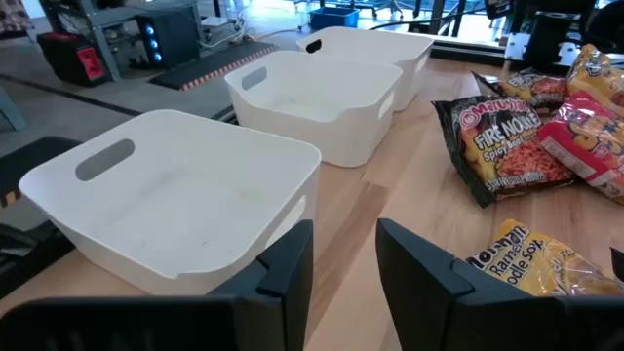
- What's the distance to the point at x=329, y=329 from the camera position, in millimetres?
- Approx. 221 millimetres
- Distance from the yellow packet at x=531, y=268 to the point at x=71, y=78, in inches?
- Approx. 152.9 inches
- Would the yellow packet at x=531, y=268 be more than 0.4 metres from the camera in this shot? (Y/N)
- N
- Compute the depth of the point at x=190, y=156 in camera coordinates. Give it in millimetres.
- Approx. 341 millimetres
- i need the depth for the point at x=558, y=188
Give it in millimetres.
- Approx. 332 millimetres
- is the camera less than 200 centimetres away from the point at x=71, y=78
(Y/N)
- N
